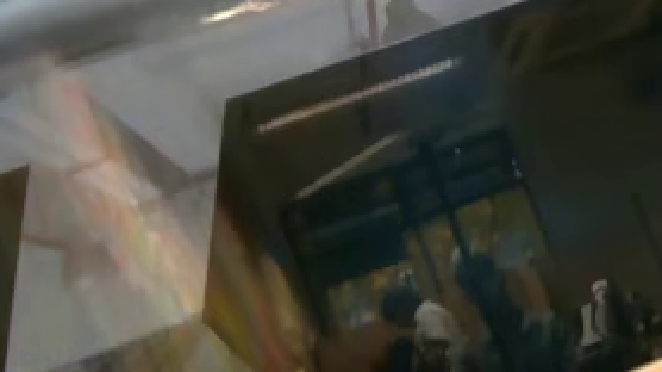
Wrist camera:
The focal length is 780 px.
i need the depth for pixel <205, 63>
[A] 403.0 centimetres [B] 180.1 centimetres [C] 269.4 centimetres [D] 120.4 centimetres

[C]

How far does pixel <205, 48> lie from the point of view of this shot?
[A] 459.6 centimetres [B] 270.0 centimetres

[B]

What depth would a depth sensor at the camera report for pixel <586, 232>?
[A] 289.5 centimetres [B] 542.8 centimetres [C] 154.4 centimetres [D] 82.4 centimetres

[D]

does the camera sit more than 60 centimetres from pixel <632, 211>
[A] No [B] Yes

[B]

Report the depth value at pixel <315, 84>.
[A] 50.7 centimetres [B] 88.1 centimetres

[B]

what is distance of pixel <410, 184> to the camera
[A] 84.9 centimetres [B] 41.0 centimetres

[A]

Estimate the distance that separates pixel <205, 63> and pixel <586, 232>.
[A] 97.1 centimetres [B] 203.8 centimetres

[B]

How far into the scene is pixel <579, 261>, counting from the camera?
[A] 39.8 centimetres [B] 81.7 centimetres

[B]

